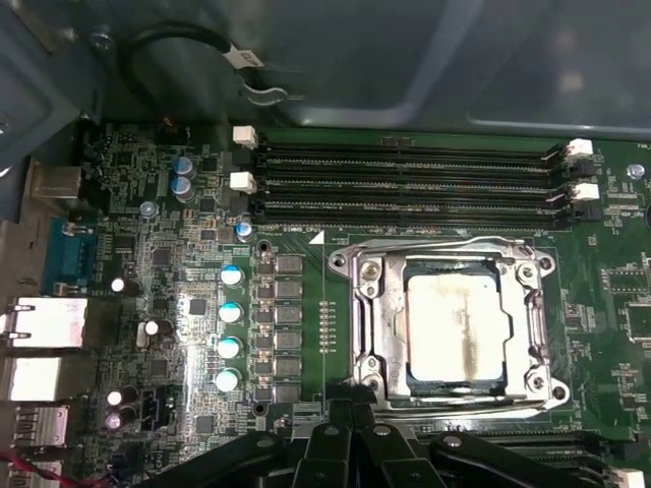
Range to the small square silvery-white cpu at (457,326)? About 16.8cm.
What distance separates the steel-framed socket at (357,294) from the camera? About 17.2cm from the camera.
Determine whether point (522,175) is located at a distance greater than 45cm from the camera. nope
Estimate how far from the lens point (369,378) is. The camera is 16.5cm from point (369,378).
Please report the distance between the lens and point (614,279). 18.7cm.
